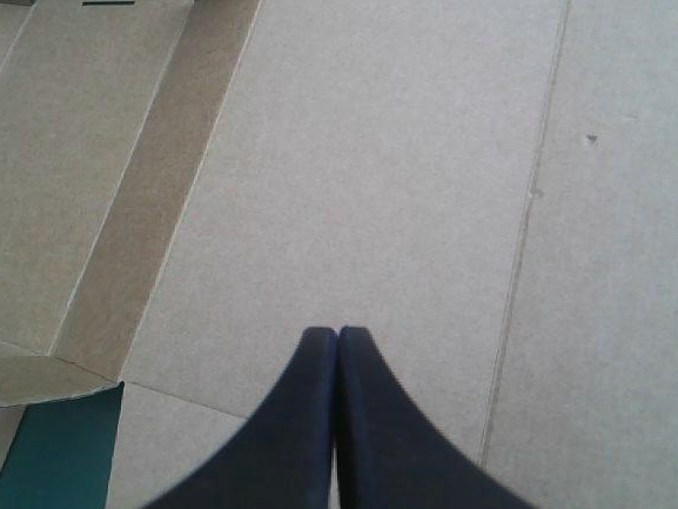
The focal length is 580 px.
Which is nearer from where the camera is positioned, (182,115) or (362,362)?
(362,362)

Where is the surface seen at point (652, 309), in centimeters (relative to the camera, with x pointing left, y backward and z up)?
(-14.2, -27.0, -2.5)

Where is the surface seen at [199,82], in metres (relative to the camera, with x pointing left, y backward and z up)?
(0.098, -0.402, 0.121)

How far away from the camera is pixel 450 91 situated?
1.118 ft

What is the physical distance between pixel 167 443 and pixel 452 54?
27.8cm

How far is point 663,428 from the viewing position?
25.5 centimetres

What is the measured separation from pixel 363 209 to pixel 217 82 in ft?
0.487

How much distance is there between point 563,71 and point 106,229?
0.301 metres

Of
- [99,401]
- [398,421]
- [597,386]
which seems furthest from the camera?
[99,401]

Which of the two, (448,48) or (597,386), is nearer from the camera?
(597,386)

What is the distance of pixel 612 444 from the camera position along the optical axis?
0.259 metres

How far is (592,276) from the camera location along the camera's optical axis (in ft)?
0.928

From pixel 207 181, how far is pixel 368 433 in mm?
316

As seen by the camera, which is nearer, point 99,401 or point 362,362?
point 362,362

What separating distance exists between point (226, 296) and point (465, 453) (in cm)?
15.6

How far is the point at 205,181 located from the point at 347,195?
0.100m

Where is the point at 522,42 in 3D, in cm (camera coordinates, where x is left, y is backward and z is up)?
(-10.7, -33.5, 12.4)

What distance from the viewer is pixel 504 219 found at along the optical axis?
306mm

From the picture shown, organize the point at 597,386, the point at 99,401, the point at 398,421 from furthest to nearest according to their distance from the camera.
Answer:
the point at 99,401, the point at 597,386, the point at 398,421

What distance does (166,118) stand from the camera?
0.402 m

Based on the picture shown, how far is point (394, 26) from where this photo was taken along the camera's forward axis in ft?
1.213

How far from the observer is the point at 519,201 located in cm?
30.6

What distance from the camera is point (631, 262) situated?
0.279 m
